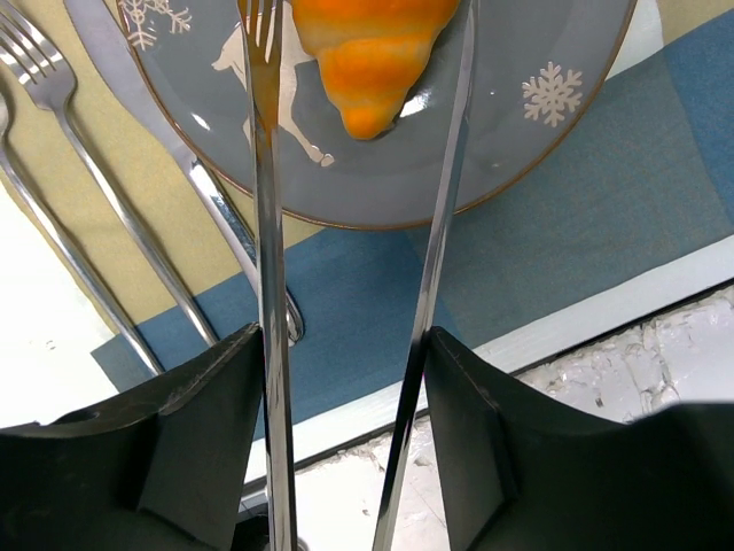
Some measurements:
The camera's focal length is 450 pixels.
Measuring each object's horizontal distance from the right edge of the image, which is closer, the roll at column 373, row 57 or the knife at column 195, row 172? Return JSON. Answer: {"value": "the roll"}
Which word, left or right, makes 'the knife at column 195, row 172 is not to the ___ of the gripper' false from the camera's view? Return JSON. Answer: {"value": "left"}
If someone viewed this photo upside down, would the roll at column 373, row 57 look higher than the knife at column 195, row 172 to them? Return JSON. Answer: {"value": "no"}
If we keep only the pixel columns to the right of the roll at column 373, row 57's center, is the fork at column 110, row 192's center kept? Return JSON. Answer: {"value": "no"}
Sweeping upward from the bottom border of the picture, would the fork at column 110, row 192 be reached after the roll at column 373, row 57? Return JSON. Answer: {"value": "no"}
